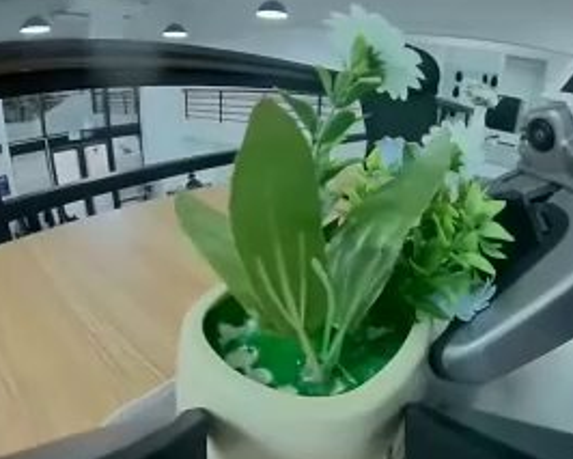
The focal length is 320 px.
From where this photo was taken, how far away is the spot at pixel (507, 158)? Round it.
Approx. 153 cm.

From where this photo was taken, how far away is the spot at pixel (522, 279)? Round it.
Approx. 11 cm.

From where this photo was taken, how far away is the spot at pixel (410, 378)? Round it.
Approx. 9 cm.

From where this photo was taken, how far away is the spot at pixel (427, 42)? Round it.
Approx. 545 cm.

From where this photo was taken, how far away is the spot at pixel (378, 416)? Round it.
Approx. 8 cm.

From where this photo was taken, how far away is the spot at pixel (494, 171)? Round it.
Approx. 135 cm.

